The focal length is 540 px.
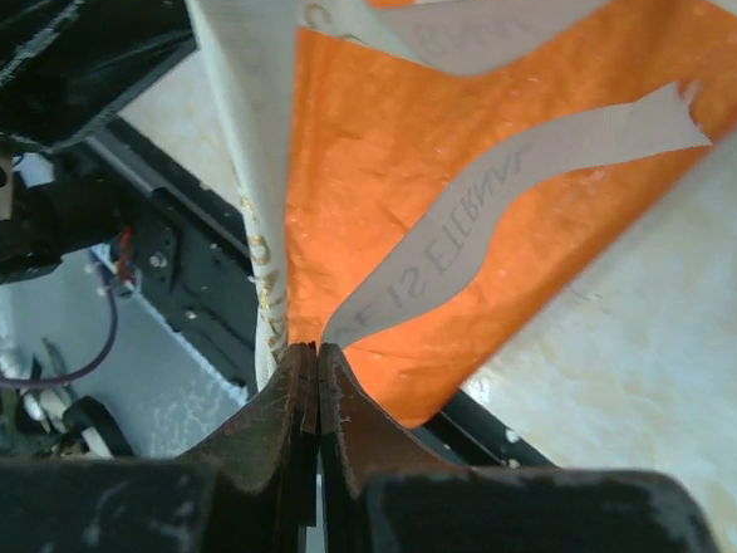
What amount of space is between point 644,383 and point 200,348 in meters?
0.345

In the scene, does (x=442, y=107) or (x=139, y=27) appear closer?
(x=139, y=27)

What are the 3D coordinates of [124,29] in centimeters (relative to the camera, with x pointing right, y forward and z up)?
(-4.8, 10.3, 4.8)

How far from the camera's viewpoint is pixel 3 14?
93 millimetres

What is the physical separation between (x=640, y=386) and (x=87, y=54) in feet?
0.832

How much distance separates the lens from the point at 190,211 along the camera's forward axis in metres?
0.424

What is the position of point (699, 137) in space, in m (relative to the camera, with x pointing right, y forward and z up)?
(0.114, 0.194, 0.048)

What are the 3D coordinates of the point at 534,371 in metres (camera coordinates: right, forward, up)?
(0.085, 0.286, -0.049)

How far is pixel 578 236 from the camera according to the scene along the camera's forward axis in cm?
22.3

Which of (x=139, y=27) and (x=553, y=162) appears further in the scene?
(x=553, y=162)

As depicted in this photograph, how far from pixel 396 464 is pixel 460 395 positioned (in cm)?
26.0

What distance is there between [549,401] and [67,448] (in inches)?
25.93

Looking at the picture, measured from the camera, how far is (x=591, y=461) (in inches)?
11.17

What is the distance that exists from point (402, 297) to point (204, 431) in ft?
1.376

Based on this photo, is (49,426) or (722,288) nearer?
(722,288)

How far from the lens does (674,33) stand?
0.613ft

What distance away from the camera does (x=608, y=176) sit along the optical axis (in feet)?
0.686

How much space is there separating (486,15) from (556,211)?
8.1 centimetres

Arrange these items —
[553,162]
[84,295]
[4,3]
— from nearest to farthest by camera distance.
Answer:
[4,3] → [553,162] → [84,295]

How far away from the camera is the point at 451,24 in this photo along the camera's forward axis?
0.609 feet

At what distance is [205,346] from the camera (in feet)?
1.506

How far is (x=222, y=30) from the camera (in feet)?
0.315

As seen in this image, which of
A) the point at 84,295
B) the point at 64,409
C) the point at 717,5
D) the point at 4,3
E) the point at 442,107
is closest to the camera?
the point at 4,3
